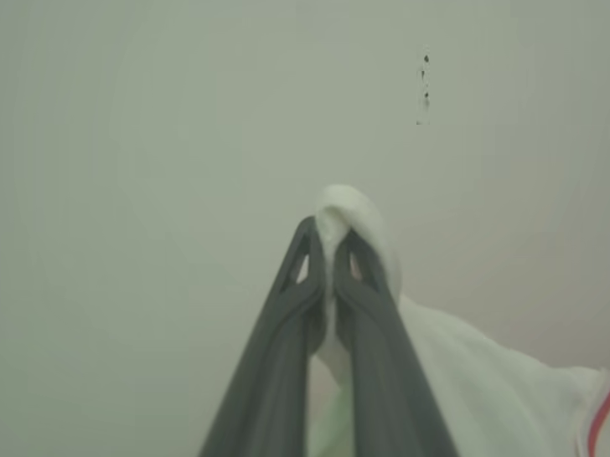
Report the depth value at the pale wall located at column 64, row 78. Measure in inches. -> I'd estimate 14.9 in.
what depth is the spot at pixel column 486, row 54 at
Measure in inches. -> The camera is 14.5 in from the spot at pixel column 486, row 54.
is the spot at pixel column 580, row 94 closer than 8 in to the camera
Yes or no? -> no
